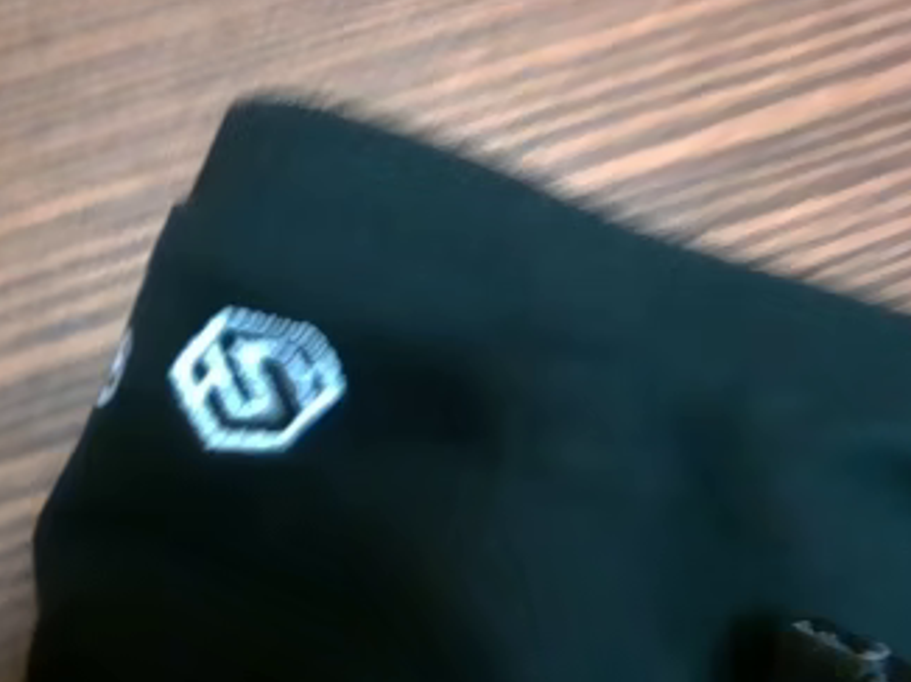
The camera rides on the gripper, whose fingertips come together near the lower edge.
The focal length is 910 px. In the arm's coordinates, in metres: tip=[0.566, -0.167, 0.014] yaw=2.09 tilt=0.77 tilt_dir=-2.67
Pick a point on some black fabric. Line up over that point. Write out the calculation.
Black fabric: pixel (389, 624)
Spot straight below the gripper: (332, 649)
Gap right in the picture: about 0.007 m
Gap up in the picture: about 0.003 m
Picture right, in the arm's axes = (cos(yaw), sin(yaw)) = (cos(2.09), sin(2.09)) = (-0.496, 0.868)
Picture up, in the arm's axes = (-sin(yaw), cos(yaw)) = (-0.868, -0.496)
Move = gap right * picture right + gap up * picture up = 0.007 * (-0.496, 0.868) + 0.003 * (-0.868, -0.496) = (-0.006, 0.005) m
Goal = tip + move = (0.566, -0.167) + (-0.006, 0.005) = (0.560, -0.162) m
Distance to move = sqrt((-0.006)^2 + 0.005^2) = 0.008 m
Lined up before moving (within 0.02 m)? 0.008 < 0.02, so yes
